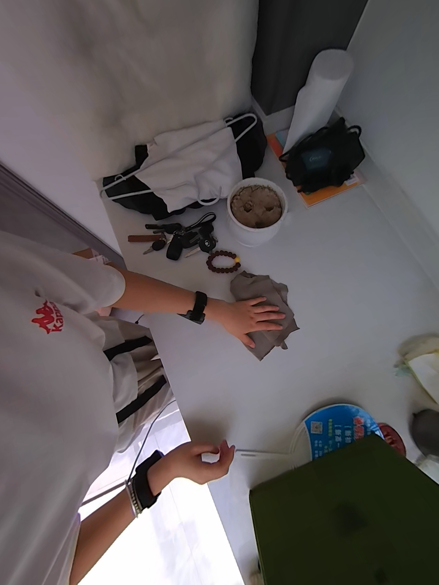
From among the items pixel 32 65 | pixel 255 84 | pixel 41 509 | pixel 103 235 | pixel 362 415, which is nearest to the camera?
pixel 41 509

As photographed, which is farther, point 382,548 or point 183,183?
point 183,183

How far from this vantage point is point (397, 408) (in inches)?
17.09

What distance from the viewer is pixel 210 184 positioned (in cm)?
46.9

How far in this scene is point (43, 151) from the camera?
50.5 centimetres

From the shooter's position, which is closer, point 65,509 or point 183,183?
point 65,509

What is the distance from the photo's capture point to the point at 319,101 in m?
0.453

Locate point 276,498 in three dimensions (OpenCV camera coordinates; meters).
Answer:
(0.112, 0.401, 0.377)

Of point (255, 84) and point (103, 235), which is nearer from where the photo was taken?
point (255, 84)

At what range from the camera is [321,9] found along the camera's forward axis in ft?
1.291

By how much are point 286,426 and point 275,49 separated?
2.773 ft

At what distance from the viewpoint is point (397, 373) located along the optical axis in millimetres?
448

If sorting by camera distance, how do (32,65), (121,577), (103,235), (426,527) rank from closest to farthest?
(426,527)
(32,65)
(103,235)
(121,577)

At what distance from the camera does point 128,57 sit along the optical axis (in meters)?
0.347

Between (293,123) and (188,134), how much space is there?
0.907 ft

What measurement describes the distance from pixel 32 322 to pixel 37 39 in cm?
41.8

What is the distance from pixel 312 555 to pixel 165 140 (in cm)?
84.4

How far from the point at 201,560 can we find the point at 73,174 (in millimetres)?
1949

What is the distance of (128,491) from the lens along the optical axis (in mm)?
354

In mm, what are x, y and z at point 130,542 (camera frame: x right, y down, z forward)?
(-555, 1552, 1204)

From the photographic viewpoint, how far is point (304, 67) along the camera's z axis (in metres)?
0.476

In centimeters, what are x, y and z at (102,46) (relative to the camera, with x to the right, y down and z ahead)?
(-19.1, -40.2, 31.7)

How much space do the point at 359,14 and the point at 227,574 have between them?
2.300 metres
